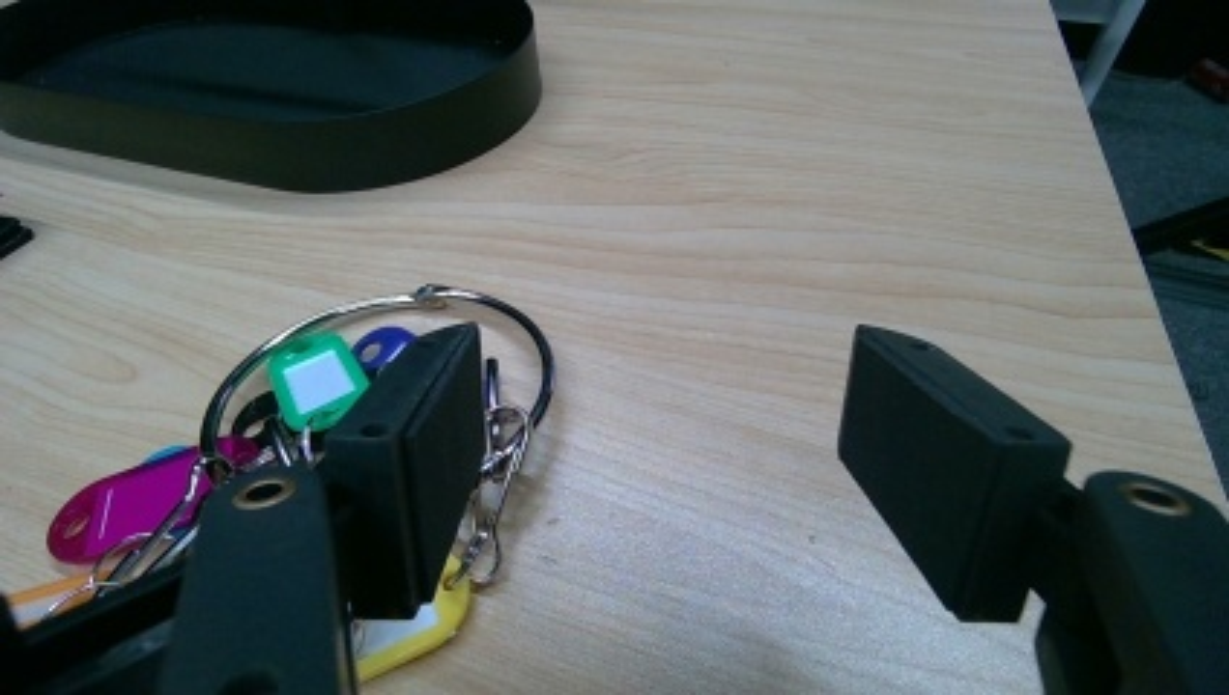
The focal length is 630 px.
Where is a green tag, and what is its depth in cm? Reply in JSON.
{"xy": [320, 380], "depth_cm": 16.5}
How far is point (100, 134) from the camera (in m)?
0.262
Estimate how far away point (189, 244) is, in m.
0.226
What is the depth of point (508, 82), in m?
0.254
